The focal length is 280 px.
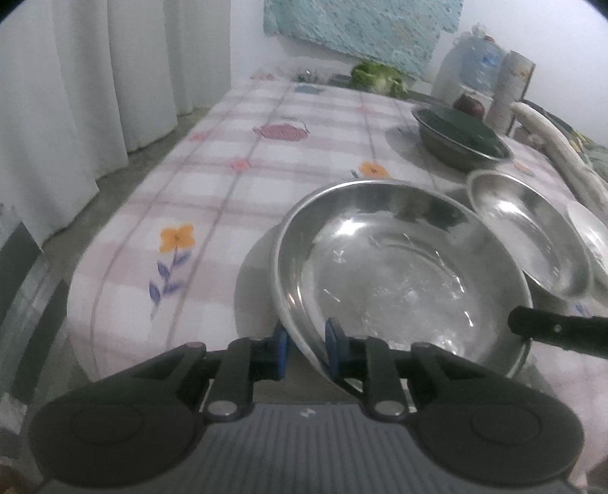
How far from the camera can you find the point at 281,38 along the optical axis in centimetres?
166.3

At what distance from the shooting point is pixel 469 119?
1.192ft

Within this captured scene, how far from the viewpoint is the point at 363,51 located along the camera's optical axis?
163.5 cm

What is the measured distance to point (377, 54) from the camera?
1636 mm

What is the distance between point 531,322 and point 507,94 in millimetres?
2230

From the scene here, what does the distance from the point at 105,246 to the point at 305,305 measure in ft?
0.589

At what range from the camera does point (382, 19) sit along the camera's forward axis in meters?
1.422

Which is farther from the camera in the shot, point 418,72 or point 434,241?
point 418,72

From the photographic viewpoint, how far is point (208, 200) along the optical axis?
0.251 metres

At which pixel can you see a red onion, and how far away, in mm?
(469,105), 605 mm

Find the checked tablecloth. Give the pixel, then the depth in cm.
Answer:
[228, 179], 27.5 cm

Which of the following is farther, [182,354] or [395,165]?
[395,165]

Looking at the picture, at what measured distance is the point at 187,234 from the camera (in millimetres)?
219

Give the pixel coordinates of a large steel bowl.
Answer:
(399, 274)

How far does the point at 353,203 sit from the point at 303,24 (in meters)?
2.095

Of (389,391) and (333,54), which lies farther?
(333,54)

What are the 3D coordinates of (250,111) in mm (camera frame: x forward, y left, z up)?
(398, 87, 226)

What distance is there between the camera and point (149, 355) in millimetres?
153

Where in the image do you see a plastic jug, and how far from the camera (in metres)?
(471, 65), 1.365 metres

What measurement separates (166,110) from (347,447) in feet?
5.371

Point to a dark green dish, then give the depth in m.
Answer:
(460, 137), 0.311 m

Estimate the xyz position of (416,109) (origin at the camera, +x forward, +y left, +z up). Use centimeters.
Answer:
(35.4, -16.3, 21.7)
